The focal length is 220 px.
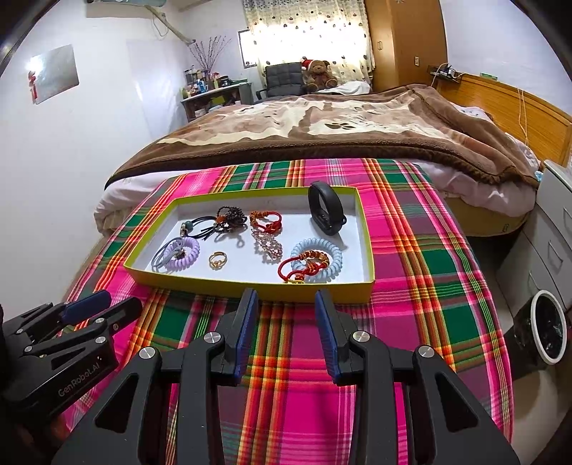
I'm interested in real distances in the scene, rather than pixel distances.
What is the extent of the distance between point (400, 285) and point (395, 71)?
2.02 m

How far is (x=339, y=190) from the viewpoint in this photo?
0.28 meters

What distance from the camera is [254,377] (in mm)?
150

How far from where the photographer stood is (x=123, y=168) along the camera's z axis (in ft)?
2.17

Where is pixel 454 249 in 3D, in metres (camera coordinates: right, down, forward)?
(0.204, 0.010, 0.206)

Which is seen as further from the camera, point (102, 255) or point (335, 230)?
point (102, 255)

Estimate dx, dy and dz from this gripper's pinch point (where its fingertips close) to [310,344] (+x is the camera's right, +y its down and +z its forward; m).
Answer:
(0.020, 0.049, 0.037)

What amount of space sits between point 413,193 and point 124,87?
207.5cm

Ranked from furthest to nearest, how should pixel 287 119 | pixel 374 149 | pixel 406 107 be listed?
1. pixel 406 107
2. pixel 287 119
3. pixel 374 149

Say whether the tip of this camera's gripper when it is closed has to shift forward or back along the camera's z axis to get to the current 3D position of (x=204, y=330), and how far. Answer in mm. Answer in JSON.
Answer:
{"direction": "forward", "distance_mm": 58}

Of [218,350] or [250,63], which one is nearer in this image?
[218,350]

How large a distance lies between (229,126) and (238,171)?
69.3cm

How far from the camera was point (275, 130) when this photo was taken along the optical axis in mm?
806

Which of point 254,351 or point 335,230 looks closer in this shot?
point 254,351

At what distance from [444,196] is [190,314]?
25.89 inches

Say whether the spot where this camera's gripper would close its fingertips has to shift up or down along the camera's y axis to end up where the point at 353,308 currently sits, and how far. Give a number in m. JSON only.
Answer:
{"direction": "down", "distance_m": 0.024}

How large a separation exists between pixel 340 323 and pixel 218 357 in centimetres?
5.1

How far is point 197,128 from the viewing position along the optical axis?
3.152 ft

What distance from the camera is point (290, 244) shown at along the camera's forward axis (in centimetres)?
25.4

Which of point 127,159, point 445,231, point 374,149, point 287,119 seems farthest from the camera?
point 127,159

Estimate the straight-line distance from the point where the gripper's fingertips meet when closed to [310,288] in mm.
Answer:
49

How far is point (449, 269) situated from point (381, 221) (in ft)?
0.35

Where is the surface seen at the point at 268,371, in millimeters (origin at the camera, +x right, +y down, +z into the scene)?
(-13, 104, 153)

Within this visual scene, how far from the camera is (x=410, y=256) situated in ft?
0.70

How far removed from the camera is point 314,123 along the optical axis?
0.89 meters

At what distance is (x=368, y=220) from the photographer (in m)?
0.27

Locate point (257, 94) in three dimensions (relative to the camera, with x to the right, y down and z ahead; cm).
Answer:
(-28.4, -154.3, 195.5)
